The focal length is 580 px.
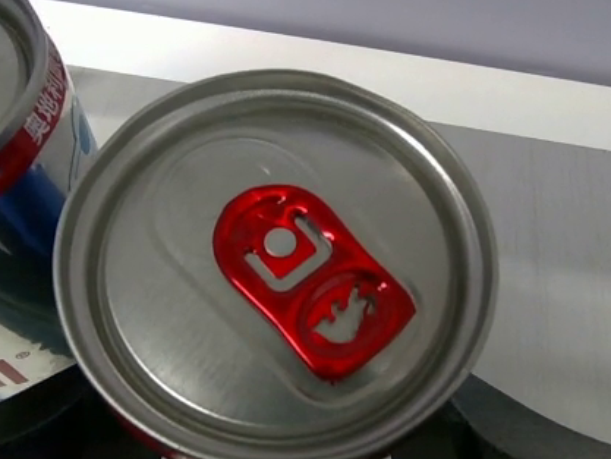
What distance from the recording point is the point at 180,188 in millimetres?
92

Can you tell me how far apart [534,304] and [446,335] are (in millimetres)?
145

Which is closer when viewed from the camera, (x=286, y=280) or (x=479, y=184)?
(x=286, y=280)

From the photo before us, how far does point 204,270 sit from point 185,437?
2.5 centimetres

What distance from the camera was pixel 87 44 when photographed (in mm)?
369

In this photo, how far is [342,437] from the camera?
0.256ft

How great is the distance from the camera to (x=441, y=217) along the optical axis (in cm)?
9.3

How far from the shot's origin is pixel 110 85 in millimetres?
263

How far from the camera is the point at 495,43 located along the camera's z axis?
0.364 meters

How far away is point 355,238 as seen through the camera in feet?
0.297

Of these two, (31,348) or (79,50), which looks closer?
(31,348)

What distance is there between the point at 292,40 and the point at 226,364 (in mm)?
330

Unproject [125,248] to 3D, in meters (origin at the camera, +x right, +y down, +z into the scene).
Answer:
(-0.028, 0.003, 0.088)

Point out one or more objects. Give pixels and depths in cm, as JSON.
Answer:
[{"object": "can", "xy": [279, 270], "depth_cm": 8.7}]

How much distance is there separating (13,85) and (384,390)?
0.069 meters

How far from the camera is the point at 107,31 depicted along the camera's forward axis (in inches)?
14.83

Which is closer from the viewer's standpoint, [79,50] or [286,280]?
[286,280]

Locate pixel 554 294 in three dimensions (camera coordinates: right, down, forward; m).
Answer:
(0.095, 0.025, 0.218)
